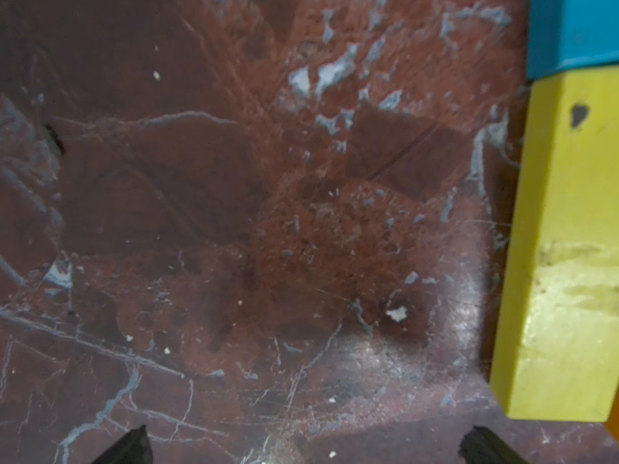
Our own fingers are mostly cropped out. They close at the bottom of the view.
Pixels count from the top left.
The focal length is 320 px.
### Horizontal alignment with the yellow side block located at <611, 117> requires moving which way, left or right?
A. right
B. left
A. right

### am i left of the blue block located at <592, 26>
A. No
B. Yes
B. Yes

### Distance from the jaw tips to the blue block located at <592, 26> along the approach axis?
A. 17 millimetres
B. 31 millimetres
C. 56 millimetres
A. 17 millimetres

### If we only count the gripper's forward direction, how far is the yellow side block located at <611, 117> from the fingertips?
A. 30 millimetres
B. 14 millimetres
B. 14 millimetres

